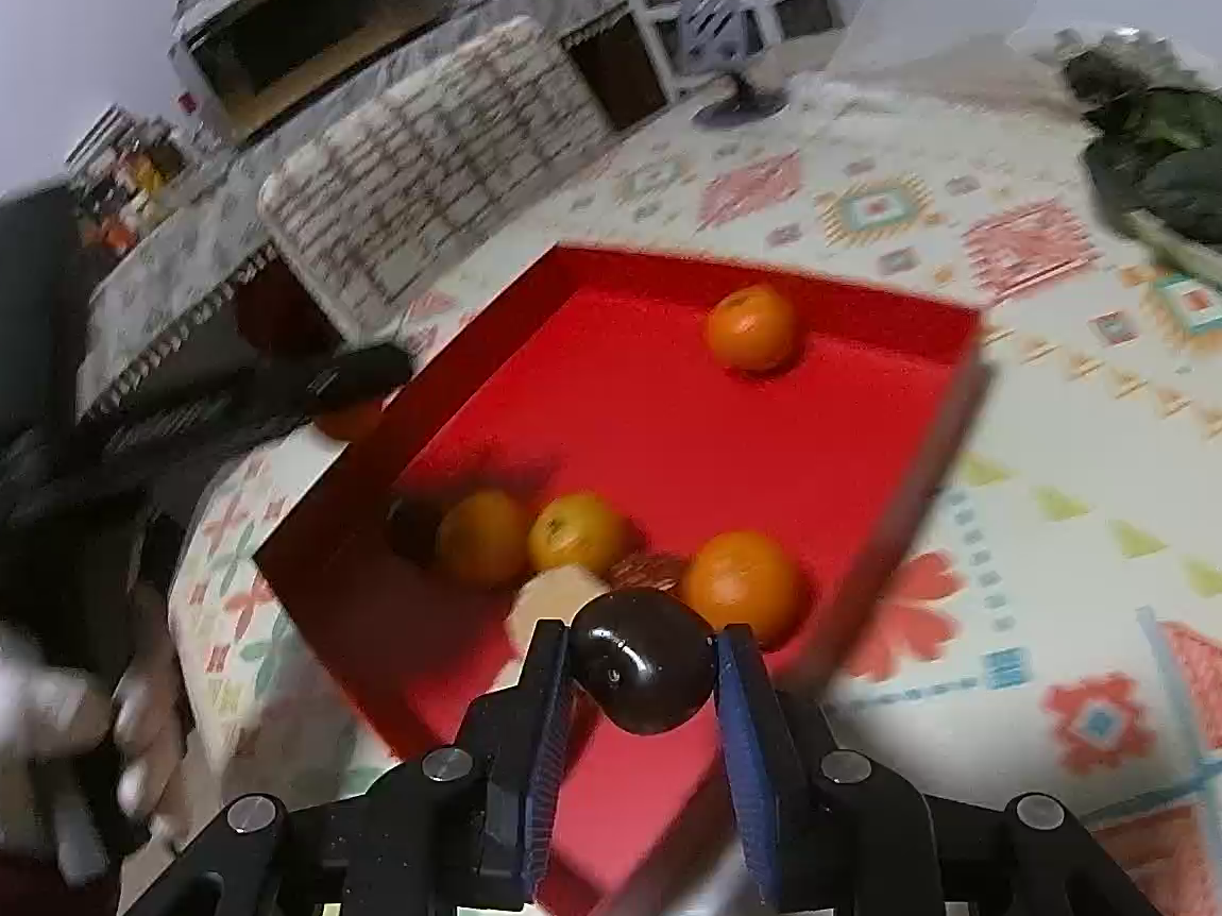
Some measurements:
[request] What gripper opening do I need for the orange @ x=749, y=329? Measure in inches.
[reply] Around 1.5 in, I'd say.
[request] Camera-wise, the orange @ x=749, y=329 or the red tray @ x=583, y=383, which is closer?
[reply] Closer: the orange
